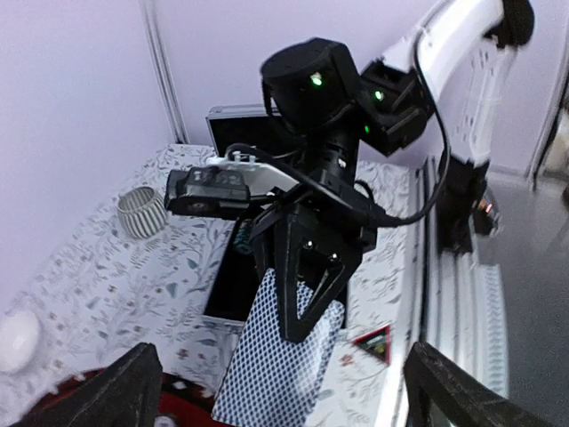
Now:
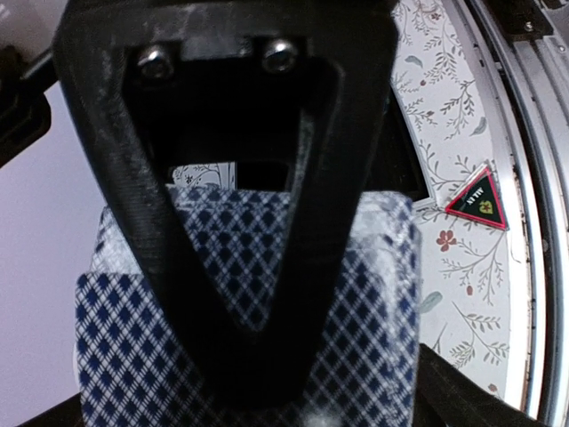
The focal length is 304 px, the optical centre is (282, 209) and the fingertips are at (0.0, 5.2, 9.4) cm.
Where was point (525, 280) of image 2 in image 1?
[394, 402]
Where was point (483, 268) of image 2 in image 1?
[366, 384]
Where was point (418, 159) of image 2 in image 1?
[347, 306]
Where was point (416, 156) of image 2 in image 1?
[347, 303]
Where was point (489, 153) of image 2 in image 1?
[394, 316]
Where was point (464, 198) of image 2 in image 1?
[367, 339]
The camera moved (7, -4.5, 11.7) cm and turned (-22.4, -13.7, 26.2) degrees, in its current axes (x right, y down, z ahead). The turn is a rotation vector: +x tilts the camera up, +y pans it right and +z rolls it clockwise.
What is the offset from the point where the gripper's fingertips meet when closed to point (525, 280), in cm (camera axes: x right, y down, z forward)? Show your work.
In image 1: (394, 402)
Lens distortion: too large to triangulate
Depth by eye ≈ 20.2 cm
Right of the camera ≈ 21.4 cm
Down from the camera ≈ 6.2 cm
Offset = (right, down, depth) - fingertips = (21.4, 6.2, 20.2) - (0.0, 5.2, 9.4) = (21.4, 1.0, 10.8) cm
Between the fingers? no
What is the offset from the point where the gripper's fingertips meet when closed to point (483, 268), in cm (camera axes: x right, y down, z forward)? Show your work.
In image 1: (366, 384)
Lens distortion: too large to triangulate
Depth by eye ≈ 21.5 cm
Right of the camera ≈ 17.0 cm
Down from the camera ≈ 4.9 cm
Offset = (right, down, depth) - fingertips = (17.0, 4.9, 21.5) - (0.0, 5.2, 9.4) = (17.0, -0.3, 12.1) cm
Between the fingers? no
